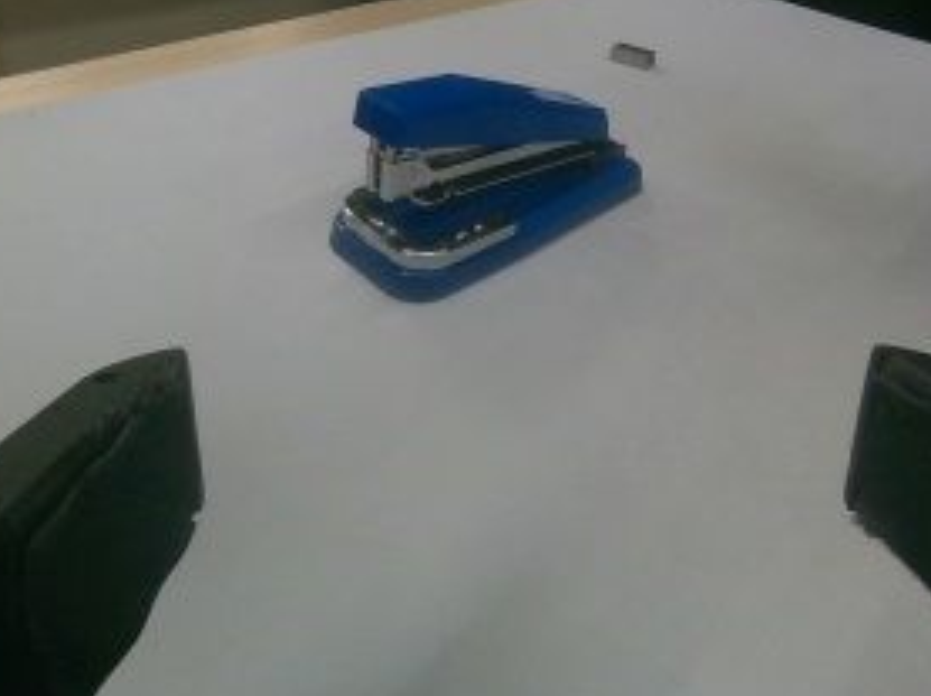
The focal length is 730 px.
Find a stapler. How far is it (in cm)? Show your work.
Position in the image: (499, 166)
Endpoints: (333, 229), (585, 103)
Size in the image = sqrt((585 - 333)**2 + (229 - 103)**2) = 282 px
True size ~ 10.8 cm
Distance = focal length * true size / size in the image = 730 * 10.8 / 282 = 28.0 cm
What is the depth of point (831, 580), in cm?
17.9
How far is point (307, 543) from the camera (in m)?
0.178
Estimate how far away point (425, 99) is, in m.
0.237
